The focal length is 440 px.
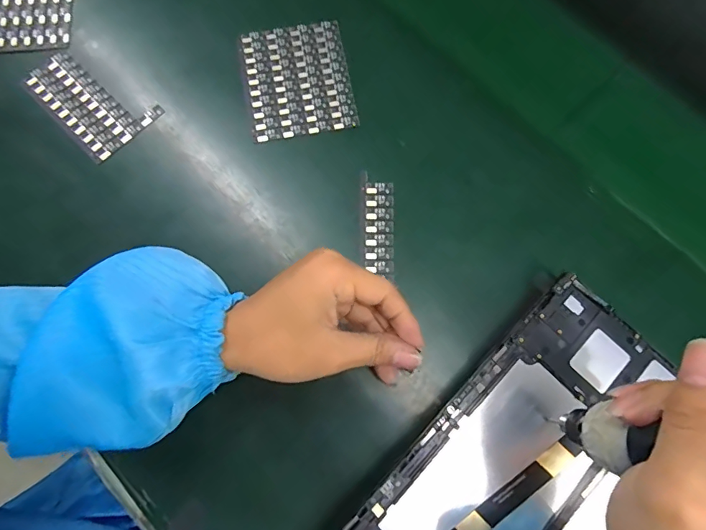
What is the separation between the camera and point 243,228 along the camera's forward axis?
0.32 meters

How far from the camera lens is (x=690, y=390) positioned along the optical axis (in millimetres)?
154

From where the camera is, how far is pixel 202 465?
290mm

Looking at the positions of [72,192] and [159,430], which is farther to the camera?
[72,192]

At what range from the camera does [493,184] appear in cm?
33.2

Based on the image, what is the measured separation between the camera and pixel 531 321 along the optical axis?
281mm

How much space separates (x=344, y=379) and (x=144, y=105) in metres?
0.26

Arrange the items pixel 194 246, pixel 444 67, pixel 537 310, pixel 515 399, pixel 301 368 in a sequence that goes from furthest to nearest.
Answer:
pixel 444 67
pixel 515 399
pixel 194 246
pixel 537 310
pixel 301 368

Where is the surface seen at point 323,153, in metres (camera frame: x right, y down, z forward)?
(-0.023, -0.087, 0.336)

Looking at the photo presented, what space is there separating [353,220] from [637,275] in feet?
0.69

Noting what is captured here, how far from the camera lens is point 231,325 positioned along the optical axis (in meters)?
0.24

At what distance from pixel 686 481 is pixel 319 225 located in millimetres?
243

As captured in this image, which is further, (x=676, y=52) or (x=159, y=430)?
(x=676, y=52)

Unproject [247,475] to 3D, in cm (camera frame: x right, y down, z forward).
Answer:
(-6.7, 13.4, 28.5)

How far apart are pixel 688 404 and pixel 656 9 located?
1.40 meters

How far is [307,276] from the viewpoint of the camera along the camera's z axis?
242mm

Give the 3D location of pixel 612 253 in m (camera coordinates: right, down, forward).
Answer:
(0.193, -0.008, 0.316)

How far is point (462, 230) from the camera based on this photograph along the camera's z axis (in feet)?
1.04

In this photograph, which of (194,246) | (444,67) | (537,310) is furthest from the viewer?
(444,67)

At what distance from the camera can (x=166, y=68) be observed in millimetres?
346

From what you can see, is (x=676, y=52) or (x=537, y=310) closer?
(x=537, y=310)

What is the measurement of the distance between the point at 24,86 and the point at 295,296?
286 millimetres

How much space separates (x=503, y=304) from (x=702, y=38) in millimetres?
1285
